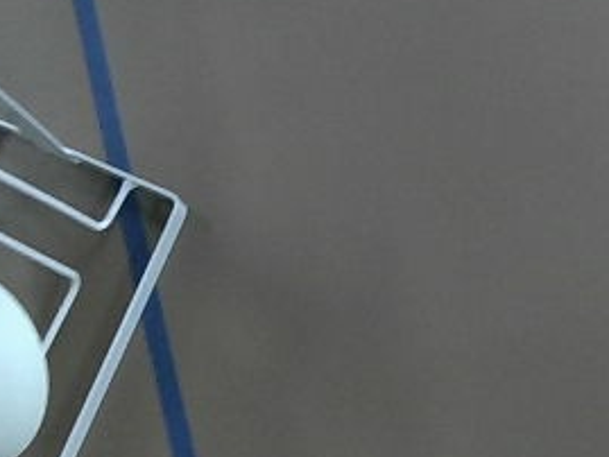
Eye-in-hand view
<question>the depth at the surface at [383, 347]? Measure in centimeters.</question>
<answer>43.4 cm</answer>
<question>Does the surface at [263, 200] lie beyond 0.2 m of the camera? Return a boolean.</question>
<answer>true</answer>
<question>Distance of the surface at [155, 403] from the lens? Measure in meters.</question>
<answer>0.441 m</answer>
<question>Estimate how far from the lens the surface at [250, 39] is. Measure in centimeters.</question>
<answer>47.4 cm</answer>
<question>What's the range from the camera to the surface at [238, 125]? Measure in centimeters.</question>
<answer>46.5 cm</answer>
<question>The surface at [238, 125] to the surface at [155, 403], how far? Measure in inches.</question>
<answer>5.0 in</answer>
